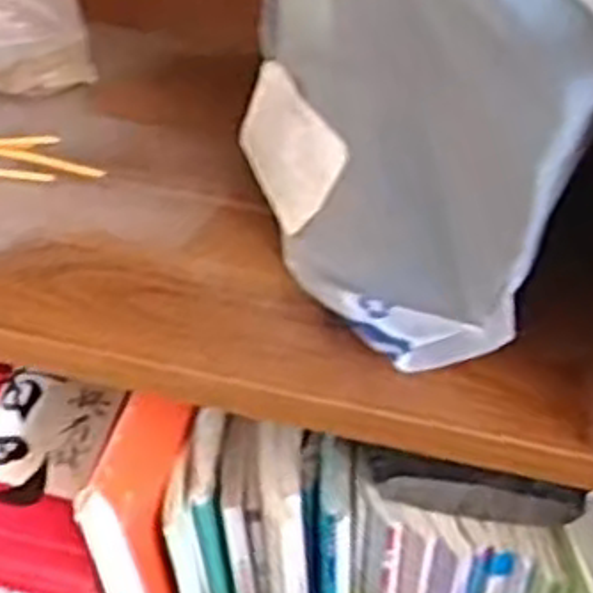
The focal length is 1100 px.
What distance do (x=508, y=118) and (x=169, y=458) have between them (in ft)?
0.746

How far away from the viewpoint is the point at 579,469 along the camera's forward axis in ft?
1.265

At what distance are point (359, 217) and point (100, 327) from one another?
0.347ft

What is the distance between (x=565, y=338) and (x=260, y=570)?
0.600 feet

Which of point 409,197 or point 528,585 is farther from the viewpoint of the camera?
point 528,585

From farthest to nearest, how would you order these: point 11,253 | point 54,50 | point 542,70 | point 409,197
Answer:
point 54,50 > point 11,253 > point 409,197 > point 542,70

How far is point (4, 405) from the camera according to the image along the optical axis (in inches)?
19.99

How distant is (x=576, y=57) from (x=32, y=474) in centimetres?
29.9

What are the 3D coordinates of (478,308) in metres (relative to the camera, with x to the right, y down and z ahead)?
(0.065, 0.004, 0.394)

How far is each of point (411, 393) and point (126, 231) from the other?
5.35 inches

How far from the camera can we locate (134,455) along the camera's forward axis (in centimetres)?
46.2

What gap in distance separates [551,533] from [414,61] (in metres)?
0.247

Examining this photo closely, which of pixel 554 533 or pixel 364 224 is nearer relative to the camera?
pixel 364 224

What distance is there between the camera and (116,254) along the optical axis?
17.39 inches

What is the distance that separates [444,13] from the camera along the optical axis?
0.336m

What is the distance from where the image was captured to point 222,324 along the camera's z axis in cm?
42.2

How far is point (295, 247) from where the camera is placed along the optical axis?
1.457 feet

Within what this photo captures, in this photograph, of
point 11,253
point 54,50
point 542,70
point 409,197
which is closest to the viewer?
point 542,70

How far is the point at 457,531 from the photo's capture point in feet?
1.684

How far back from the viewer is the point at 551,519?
1.655 feet

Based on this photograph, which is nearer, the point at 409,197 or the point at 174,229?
the point at 409,197

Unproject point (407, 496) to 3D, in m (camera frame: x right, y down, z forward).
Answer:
(0.053, 0.094, 0.531)

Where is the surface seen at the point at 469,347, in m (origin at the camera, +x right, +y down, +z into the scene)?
(0.063, 0.018, 0.402)
